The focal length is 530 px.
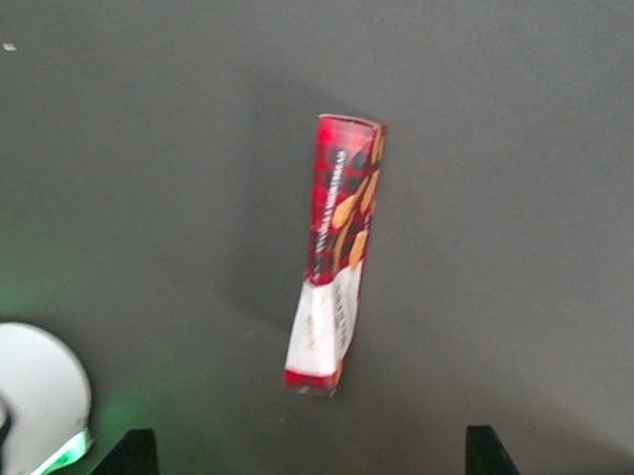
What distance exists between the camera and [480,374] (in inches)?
19.37

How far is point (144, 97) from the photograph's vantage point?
487mm

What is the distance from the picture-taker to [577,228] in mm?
453

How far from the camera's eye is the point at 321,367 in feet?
1.31

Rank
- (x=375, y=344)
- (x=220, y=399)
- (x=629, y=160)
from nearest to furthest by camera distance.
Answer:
1. (x=629, y=160)
2. (x=375, y=344)
3. (x=220, y=399)

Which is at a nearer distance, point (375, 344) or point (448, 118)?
point (448, 118)

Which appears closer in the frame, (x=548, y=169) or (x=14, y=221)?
(x=548, y=169)

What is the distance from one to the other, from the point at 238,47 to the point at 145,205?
0.551 ft

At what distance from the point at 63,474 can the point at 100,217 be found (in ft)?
0.95

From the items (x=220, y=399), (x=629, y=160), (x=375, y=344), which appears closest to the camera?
(x=629, y=160)

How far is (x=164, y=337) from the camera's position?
0.53 metres

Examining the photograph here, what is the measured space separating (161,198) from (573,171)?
36.9cm

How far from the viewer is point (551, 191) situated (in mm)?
451

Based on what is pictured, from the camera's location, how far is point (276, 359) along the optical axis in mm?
519

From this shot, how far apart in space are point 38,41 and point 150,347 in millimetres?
299

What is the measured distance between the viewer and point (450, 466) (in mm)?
515

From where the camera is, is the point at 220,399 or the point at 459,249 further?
the point at 220,399

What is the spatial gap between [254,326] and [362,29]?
0.29m

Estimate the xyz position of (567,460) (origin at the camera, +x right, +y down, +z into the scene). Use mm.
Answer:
(247, 220, 496)

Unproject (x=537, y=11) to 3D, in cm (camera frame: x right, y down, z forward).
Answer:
(17.9, -18.3, 42.6)

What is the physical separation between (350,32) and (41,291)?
0.39 metres

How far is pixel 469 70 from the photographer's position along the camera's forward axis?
17.41 inches

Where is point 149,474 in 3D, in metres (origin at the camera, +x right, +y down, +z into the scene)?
(-0.046, 0.065, 0.145)
